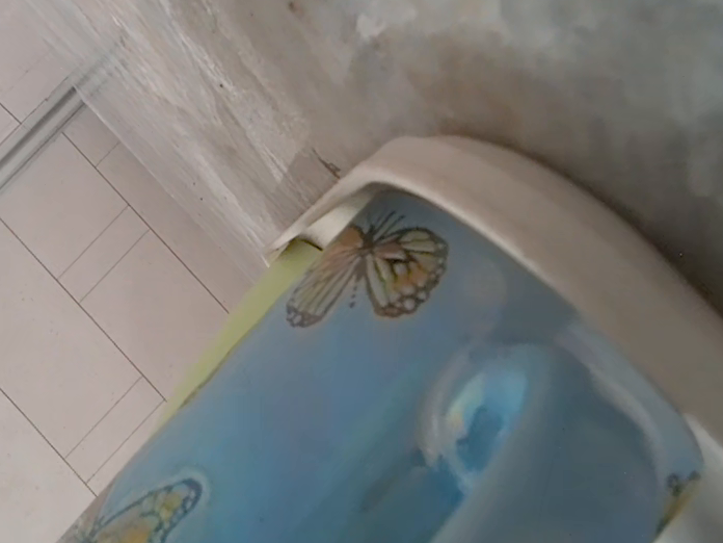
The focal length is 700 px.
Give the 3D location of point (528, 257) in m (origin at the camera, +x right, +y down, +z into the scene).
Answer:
(0.019, -0.002, 0.089)

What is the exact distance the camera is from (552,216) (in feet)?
0.297

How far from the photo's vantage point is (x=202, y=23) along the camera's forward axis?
0.179 meters

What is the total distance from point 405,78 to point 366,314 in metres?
0.040

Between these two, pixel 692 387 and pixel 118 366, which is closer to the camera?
pixel 692 387

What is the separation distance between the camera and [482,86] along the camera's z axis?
10.0cm

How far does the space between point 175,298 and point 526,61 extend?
0.768 meters

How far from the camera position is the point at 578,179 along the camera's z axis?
0.330ft

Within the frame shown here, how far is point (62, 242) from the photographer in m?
0.788

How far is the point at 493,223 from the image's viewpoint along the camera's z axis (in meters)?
0.090

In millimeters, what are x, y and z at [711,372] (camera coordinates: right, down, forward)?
(39, 11, 90)

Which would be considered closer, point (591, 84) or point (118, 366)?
point (591, 84)

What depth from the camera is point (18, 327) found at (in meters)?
0.777

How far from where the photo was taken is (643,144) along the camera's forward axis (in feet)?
0.278

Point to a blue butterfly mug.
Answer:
[346,514]

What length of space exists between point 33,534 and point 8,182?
1.274 feet
